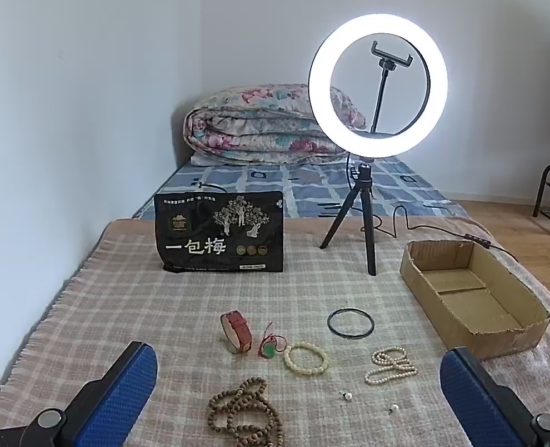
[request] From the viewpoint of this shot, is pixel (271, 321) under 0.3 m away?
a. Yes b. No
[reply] b. No
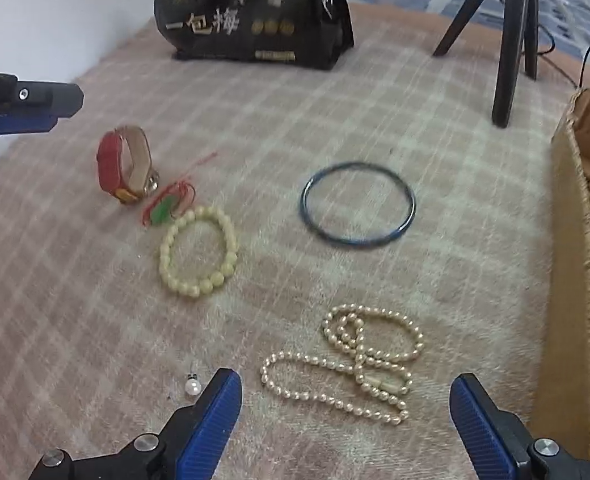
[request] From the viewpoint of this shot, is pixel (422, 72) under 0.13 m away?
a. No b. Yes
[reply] a. No
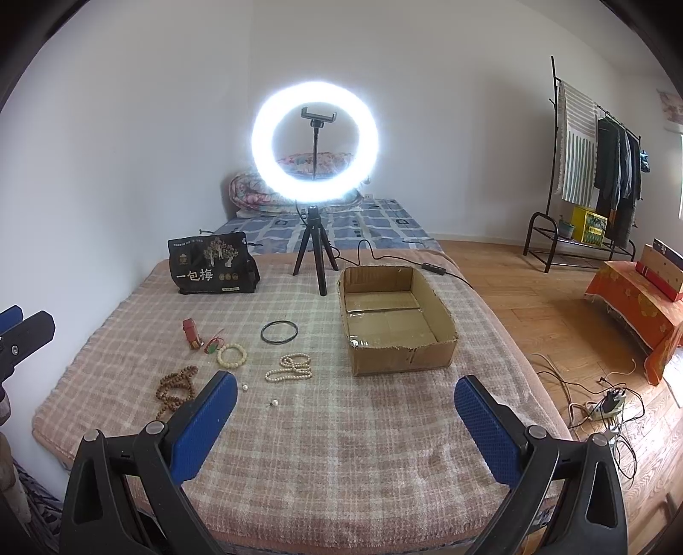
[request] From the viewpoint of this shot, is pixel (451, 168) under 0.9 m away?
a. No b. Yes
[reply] a. No
